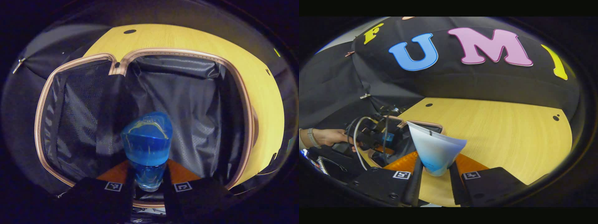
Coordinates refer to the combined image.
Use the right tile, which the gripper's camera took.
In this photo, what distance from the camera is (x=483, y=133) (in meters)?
0.378

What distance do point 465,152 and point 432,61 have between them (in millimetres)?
592

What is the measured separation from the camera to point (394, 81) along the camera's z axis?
589mm

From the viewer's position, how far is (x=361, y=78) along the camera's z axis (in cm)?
43.9

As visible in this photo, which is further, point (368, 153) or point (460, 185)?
point (368, 153)

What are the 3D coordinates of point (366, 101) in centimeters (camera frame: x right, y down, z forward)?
(-71.7, -13.0, 57.9)

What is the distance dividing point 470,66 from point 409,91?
1.663 ft

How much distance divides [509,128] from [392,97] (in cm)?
84.2

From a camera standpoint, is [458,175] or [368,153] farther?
[368,153]

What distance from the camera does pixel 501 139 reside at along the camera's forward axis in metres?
0.328

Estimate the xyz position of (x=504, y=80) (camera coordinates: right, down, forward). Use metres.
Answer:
(0.341, -0.220, 0.440)

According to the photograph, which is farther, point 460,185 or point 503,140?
point 503,140

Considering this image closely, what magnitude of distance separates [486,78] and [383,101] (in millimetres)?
810

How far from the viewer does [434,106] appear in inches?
26.33

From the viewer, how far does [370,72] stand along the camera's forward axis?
0.453 m

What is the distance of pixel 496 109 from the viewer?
1.661 feet

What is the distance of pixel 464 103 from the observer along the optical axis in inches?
24.98
